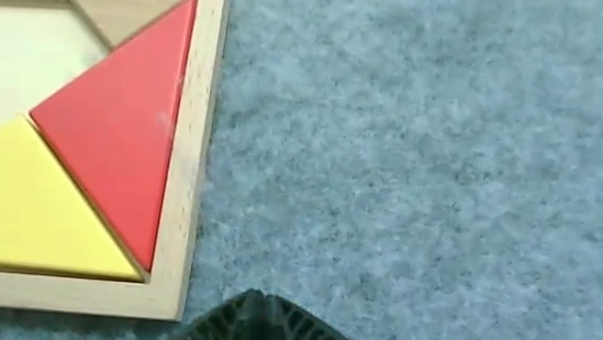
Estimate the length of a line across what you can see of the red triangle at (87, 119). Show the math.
True size ≈ 4.6 cm
Edges: (32, 110), (172, 134)
Size in the image = √((172 - 32)² + (134 - 110)²) = 142 px
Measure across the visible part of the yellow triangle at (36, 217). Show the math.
True size ≈ 4.0 cm
Edges: (32, 271), (42, 142)
Size in the image = √((42 - 32)² + (271 - 142)²) = 129 px
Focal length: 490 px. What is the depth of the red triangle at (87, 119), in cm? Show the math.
Depth = focal length · true size / size in the image = 490 · 4.6 / 142 = 15.9 cm
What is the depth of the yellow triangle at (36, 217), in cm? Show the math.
Depth = focal length · true size / size in the image = 490 · 4.0 / 129 = 15.2 cm
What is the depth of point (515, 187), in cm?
15.6
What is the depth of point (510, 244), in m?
0.151
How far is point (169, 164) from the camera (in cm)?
15.3
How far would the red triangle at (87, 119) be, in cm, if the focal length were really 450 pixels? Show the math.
Depth = focal length · true size / size in the image = 450 · 4.6 / 142 = 14.6 cm
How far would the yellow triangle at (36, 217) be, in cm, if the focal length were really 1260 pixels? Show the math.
Depth = focal length · true size / size in the image = 1260 · 4.0 / 129 = 39.1 cm
